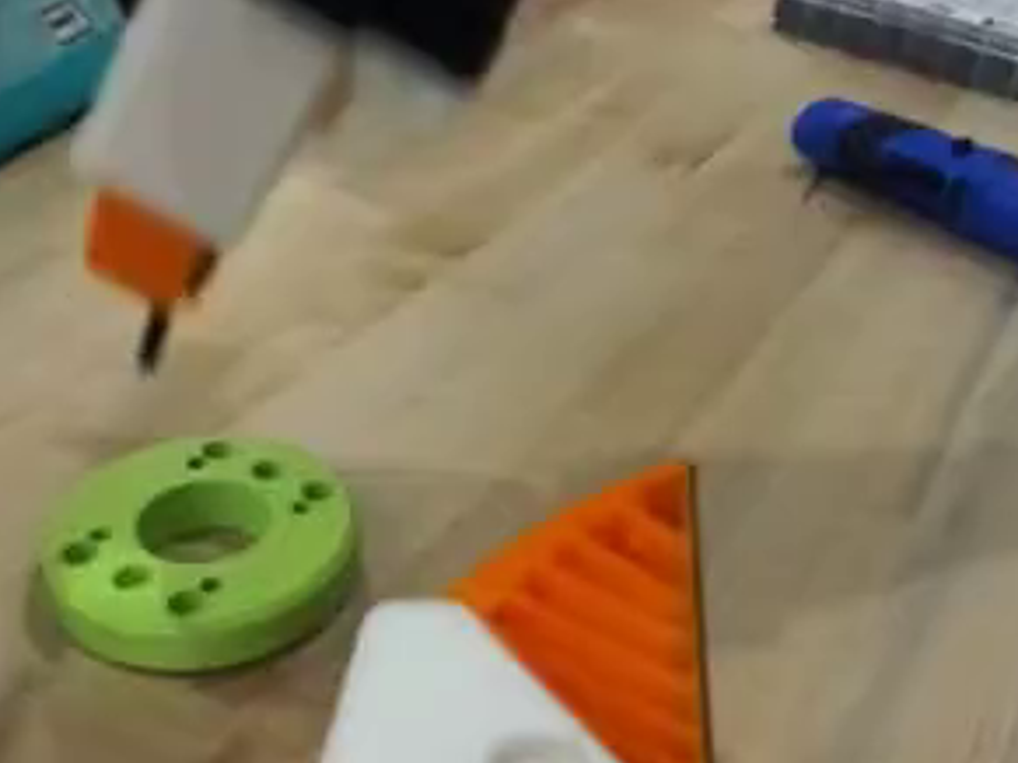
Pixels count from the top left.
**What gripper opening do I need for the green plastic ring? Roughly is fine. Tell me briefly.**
Probably around 8cm.

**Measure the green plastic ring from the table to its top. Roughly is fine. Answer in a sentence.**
Its top is 2cm up.

